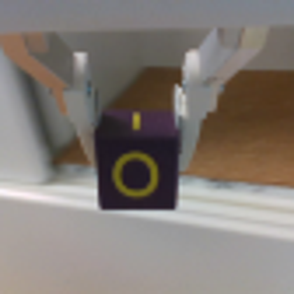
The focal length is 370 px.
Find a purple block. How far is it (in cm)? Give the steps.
Position in the image: (138, 169)
Edge pixels: (99, 161), (176, 161)
Apparent span = 176 − 99 = 77 px
Physical span ≈ 3.5 cm
Distance = focal length × physical span ÷ apparent span = 370 × 3.5 ÷ 77 = 16.8 cm
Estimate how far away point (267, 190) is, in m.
0.294
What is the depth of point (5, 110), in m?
0.291
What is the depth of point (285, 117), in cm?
39.1
